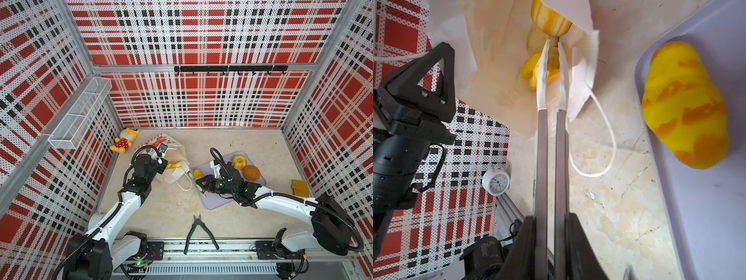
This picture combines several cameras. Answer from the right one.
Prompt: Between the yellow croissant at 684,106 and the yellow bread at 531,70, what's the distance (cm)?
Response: 23.1 cm

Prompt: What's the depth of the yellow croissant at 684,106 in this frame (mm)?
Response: 139 mm

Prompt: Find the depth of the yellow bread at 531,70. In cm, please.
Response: 28.9 cm

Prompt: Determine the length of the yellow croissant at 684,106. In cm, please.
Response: 11.8 cm

